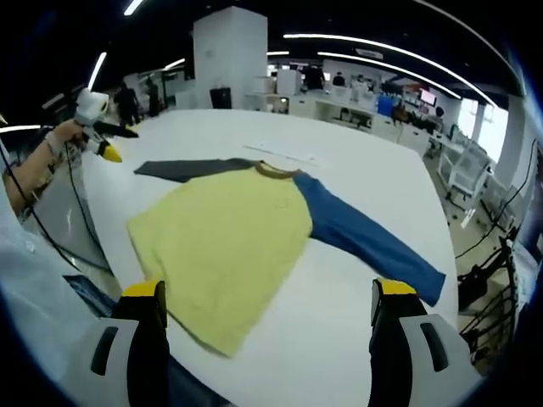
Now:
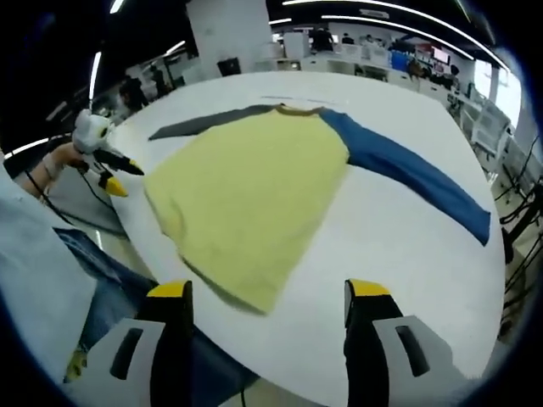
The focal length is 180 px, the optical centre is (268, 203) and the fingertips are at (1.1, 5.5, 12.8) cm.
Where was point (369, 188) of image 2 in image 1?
[325, 263]
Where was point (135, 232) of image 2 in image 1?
[120, 271]
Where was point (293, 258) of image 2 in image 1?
[254, 317]
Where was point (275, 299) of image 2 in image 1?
[237, 347]
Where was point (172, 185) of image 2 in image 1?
[155, 235]
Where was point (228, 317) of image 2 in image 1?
[200, 355]
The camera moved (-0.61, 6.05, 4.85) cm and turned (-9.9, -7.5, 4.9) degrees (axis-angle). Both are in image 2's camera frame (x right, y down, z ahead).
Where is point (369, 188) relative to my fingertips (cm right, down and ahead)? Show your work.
In image 1: (325, 263)
Lens distortion: too large to triangulate
Estimated depth ~ 21.5 cm
Right of the camera ~ 13.7 cm
Down from the camera ~ -2.0 cm
From the fingertips = (right, down, depth) - fingertips = (13.7, -2.0, 21.5) - (1.1, 5.5, 12.8) = (12.6, -7.5, 8.7) cm
Is that point where the fingertips would close? no
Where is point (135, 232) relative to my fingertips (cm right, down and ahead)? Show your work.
In image 1: (120, 271)
Lens distortion: too large to triangulate
Estimated depth ~ 23.3 cm
Right of the camera ~ -21.8 cm
Down from the camera ~ 4.8 cm
From the fingertips = (right, down, depth) - fingertips = (-21.8, 4.8, 23.3) - (1.1, 5.5, 12.8) = (-22.9, -0.7, 10.5) cm
Is that point where the fingertips would close? no
